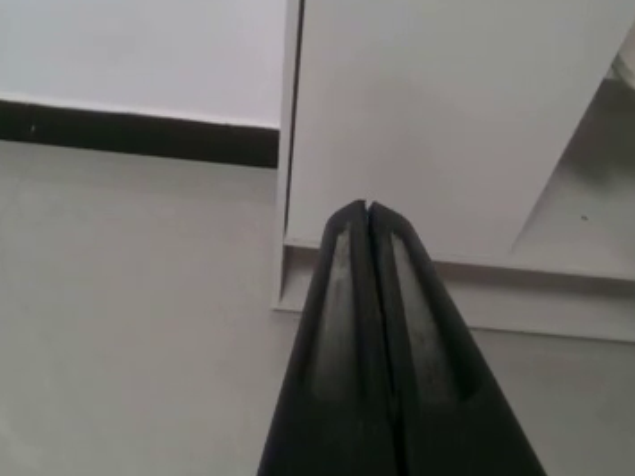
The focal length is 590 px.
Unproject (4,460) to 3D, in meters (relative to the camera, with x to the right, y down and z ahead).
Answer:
(-0.341, 0.242, 0.622)

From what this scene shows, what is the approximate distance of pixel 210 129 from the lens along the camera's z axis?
0.874 meters

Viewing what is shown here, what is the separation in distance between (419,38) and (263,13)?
0.343 meters

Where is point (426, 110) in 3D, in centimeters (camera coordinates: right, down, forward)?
(9.7, -11.5, 52.7)

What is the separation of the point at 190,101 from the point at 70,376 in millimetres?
415

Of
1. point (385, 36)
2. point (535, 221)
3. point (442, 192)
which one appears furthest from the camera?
point (535, 221)

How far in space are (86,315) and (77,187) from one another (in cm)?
21.8

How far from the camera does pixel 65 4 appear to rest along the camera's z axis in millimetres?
754

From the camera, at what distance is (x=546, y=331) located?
0.795 meters

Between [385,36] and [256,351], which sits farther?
[256,351]

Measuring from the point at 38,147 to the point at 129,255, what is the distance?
254mm

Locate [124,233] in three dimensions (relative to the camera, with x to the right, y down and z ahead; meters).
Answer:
(-0.274, -0.006, 0.820)

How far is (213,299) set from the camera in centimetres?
77.4

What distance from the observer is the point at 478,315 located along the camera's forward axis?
2.587 ft

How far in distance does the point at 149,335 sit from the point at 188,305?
6.4 cm

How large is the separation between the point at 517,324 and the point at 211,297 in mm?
417

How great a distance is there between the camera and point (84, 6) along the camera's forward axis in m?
0.755

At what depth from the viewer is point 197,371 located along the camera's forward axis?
0.712 meters

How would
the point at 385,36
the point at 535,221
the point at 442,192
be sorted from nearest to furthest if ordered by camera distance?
the point at 385,36 → the point at 442,192 → the point at 535,221

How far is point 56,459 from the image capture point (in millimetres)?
631

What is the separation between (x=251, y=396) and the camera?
701 mm

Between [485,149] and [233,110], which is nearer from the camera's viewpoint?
[485,149]
